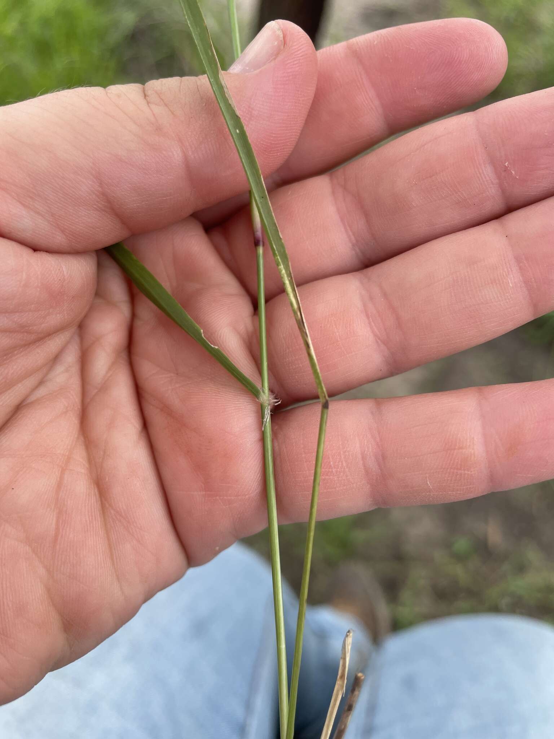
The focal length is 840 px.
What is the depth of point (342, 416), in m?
0.625
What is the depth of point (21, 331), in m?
0.583
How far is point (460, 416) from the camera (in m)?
0.609
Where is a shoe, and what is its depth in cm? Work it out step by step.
Location: (360, 598)
Edges: (338, 567), (386, 634)
Apparent size = sqrt((386 - 338)**2 + (634 - 567)**2) = 82 px
Real size ~ 9.0 cm
Depth = focal length * real size / apparent size = 840 * 9.0 / 82 = 92.2 cm
